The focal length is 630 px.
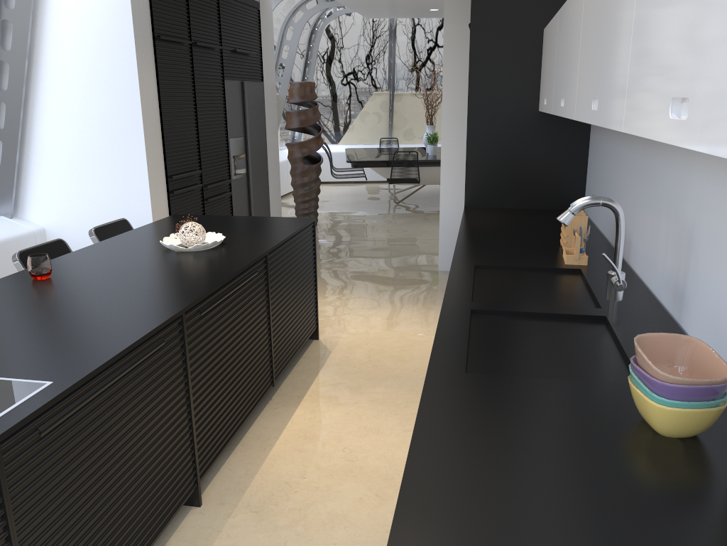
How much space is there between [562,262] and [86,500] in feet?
7.21

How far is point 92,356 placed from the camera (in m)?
1.93

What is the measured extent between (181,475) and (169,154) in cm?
329

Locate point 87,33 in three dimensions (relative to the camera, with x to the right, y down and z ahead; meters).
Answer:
(-2.02, -1.75, 4.61)

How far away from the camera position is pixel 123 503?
2.02 meters

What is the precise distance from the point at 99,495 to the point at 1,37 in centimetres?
416

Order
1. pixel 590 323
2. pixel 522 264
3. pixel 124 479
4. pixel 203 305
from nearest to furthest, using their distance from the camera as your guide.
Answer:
1. pixel 124 479
2. pixel 590 323
3. pixel 203 305
4. pixel 522 264

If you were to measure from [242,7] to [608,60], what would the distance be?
17.5ft

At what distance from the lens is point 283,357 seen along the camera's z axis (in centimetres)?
363

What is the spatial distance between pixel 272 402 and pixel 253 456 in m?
0.55

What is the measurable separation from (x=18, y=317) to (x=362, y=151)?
8.83 m

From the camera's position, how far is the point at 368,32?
11670 millimetres

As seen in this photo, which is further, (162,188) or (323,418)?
(162,188)

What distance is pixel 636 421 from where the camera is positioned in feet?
4.96

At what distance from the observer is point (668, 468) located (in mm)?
1317

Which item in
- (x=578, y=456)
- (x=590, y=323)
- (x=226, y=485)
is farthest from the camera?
(x=226, y=485)

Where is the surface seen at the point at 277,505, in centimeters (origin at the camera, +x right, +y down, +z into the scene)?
(-35, 96, 259)

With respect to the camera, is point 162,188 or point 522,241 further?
point 162,188

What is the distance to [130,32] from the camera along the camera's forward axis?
4.54 metres

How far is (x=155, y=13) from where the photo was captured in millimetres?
4806

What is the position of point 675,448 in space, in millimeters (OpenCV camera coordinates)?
(690, 387, 1393)

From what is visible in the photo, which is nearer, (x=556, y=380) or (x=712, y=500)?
(x=712, y=500)

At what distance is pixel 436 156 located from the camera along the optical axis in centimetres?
966
